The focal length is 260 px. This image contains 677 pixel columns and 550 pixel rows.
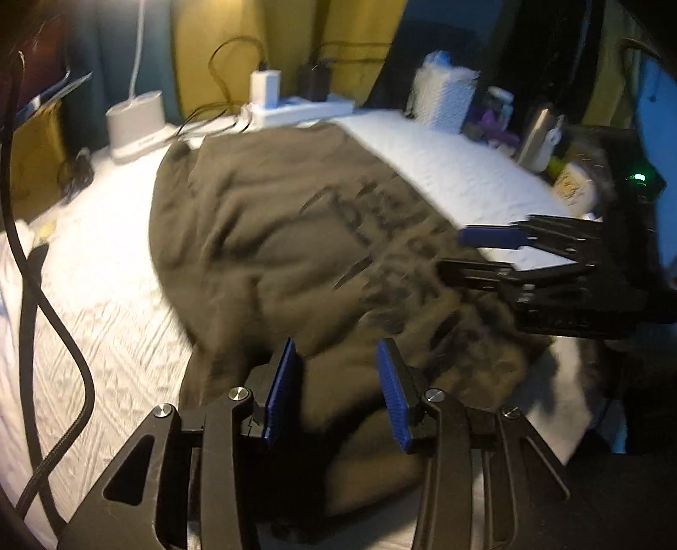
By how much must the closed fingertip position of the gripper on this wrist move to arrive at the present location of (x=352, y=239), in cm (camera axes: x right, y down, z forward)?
(0.9, -6.2, 4.6)

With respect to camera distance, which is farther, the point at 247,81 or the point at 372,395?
the point at 247,81

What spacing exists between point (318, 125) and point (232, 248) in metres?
0.228

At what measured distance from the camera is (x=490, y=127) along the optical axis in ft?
1.408

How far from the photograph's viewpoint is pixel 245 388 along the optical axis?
3.13 inches

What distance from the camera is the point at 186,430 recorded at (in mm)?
61

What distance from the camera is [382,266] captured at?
0.165 m

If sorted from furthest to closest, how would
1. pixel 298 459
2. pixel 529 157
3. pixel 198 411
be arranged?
pixel 529 157 > pixel 298 459 > pixel 198 411

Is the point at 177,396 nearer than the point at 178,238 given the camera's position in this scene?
Yes

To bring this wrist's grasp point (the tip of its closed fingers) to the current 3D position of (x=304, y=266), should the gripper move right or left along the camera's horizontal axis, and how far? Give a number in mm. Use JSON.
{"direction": "left", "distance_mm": 20}

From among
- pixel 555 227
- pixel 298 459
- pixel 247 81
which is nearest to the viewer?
pixel 298 459

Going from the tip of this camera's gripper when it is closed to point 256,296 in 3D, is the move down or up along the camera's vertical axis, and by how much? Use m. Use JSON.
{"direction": "up", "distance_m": 0.026}

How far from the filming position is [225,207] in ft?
0.507

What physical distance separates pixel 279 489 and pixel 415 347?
0.098m

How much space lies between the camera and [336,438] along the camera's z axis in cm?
9.9

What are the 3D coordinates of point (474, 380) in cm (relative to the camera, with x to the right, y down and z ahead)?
(8.0, 6.0, 13.0)

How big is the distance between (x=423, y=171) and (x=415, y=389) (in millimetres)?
292

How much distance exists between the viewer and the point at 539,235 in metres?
0.151

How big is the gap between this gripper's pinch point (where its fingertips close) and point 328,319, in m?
0.016

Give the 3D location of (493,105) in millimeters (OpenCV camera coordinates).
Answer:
(363, -406, 429)

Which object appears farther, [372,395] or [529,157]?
[529,157]

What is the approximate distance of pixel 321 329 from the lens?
5.17 inches

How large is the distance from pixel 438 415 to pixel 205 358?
103 millimetres

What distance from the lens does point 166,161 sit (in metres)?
0.184

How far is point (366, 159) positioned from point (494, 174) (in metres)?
0.254

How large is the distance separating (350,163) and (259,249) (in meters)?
0.149

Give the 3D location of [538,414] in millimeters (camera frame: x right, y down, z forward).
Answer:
(150, 101, 132)
